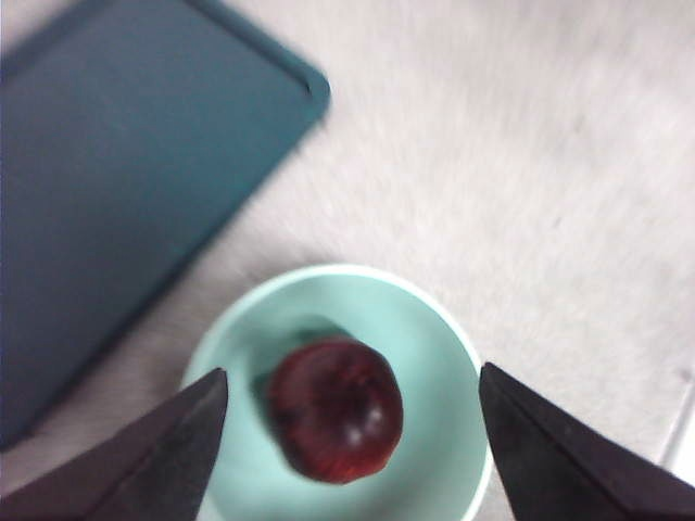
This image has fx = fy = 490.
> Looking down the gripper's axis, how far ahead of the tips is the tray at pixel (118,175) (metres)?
Looks like 0.162 metres.
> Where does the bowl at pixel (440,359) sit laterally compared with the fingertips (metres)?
Should be 0.037 metres to the right.
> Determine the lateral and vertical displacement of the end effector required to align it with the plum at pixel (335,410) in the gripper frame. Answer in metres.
It's 0.009 metres to the left and 0.047 metres down in the gripper's frame.
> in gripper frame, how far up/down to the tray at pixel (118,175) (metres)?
The gripper's vertical error to the tray at pixel (118,175), expressed in its own frame, is 0.021 metres up.
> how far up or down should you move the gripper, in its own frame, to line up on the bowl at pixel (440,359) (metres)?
Go 0.050 metres down.
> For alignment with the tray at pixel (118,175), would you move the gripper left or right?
Should be left.
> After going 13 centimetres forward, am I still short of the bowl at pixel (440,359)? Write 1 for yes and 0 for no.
0
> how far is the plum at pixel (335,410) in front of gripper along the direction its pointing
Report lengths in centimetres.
About 5.0 centimetres along the axis.
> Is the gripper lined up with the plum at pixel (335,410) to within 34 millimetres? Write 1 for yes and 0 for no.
0
